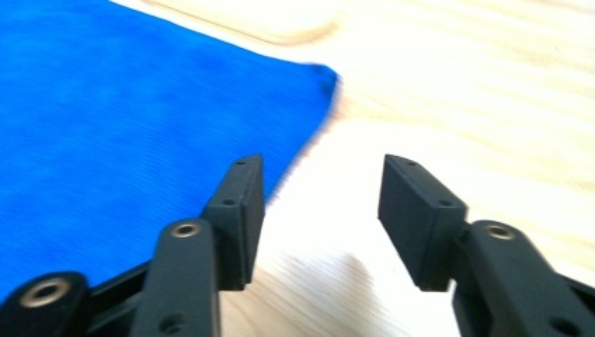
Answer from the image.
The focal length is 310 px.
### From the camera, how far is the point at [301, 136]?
15.8 centimeters.

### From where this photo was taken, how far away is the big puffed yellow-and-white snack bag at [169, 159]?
I can't spot any big puffed yellow-and-white snack bag.

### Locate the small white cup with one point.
I can't answer that: there isn't a small white cup in the photo.

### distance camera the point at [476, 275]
6.3 centimeters.

